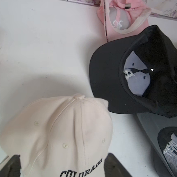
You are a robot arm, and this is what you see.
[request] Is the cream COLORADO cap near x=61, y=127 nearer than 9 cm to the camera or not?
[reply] No.
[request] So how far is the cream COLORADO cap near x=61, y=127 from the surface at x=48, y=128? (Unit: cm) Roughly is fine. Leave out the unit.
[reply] 2
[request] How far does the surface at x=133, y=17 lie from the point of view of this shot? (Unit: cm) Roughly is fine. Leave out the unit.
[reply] 53
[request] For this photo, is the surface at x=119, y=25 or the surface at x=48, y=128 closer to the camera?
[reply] surface at x=48, y=128
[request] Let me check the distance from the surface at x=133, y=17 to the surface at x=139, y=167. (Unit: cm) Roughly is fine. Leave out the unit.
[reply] 45
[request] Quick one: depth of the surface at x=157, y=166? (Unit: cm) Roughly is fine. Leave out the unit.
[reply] 33
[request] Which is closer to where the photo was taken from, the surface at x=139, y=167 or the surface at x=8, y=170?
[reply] surface at x=8, y=170
